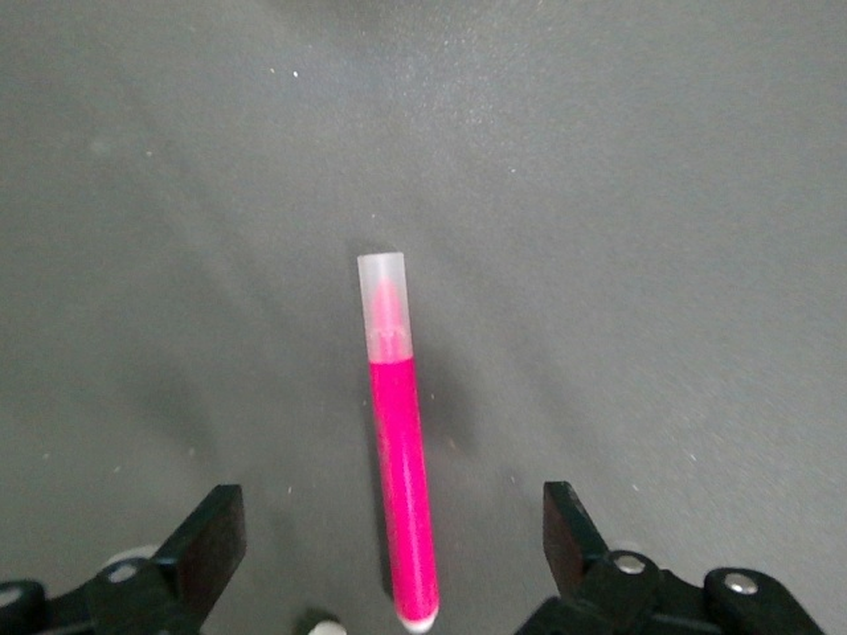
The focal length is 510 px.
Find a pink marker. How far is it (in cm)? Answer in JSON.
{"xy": [380, 271], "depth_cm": 16.7}
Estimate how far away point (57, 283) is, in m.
0.179
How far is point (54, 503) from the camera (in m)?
0.188
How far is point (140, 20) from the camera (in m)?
0.169
